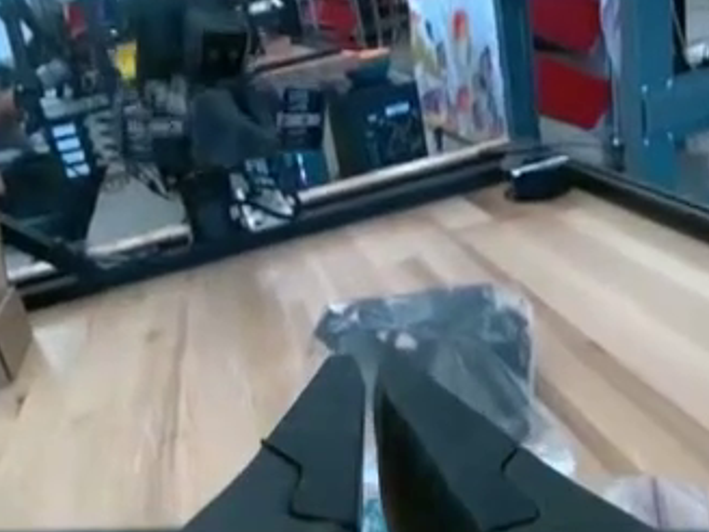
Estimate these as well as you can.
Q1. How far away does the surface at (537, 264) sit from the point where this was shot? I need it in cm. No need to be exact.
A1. 57 centimetres

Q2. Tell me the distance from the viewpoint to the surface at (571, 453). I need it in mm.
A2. 359 millimetres

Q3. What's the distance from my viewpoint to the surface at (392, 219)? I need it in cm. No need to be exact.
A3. 75 centimetres

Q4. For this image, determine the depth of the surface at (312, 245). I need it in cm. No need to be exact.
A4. 73 centimetres

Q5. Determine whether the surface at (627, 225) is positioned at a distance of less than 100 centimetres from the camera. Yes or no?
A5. Yes

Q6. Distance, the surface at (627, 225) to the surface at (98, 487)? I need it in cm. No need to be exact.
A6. 46 centimetres

